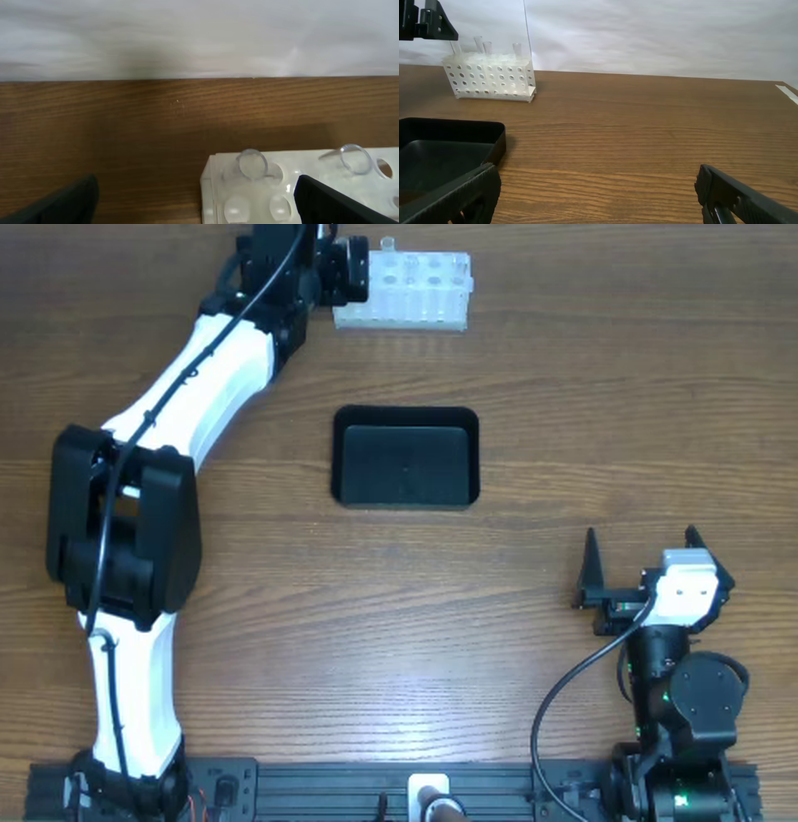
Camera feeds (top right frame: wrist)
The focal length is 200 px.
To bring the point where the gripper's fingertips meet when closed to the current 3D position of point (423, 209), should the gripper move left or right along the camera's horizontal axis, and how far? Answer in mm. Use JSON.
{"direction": "left", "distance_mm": 51}

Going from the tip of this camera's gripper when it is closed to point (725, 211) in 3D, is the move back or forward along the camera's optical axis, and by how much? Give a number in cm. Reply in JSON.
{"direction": "back", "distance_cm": 2.1}

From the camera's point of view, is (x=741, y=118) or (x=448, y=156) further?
(x=741, y=118)

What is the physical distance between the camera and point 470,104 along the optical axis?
454 mm

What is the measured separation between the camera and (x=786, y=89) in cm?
58.4

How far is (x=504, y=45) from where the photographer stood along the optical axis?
1.914ft

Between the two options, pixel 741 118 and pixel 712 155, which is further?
pixel 741 118

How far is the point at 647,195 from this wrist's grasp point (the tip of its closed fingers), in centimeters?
21.1

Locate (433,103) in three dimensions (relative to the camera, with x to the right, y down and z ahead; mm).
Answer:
(-366, -23, 452)

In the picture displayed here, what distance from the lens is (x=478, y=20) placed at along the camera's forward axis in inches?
21.58

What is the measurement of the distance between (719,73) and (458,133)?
0.685 metres

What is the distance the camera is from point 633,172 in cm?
31.5

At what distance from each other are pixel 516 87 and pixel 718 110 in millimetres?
465

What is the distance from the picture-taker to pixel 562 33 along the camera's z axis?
0.563m

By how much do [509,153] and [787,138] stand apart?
52.6 cm

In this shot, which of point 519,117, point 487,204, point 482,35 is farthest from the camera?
point 482,35

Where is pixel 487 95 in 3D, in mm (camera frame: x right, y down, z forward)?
(-248, -42, 457)

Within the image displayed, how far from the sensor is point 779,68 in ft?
1.978

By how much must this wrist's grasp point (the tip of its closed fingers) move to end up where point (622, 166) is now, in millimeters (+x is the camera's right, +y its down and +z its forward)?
(40, 52, 225)

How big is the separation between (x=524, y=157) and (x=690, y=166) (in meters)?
0.269

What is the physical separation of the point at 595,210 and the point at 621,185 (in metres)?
0.053

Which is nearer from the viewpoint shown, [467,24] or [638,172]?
[638,172]

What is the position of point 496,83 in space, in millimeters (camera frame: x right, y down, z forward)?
(-219, -67, 441)

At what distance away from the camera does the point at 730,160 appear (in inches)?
13.55

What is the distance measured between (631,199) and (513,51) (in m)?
0.524

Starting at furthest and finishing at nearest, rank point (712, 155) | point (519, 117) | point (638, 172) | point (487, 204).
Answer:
point (519, 117), point (712, 155), point (638, 172), point (487, 204)

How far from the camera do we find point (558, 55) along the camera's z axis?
1.963ft
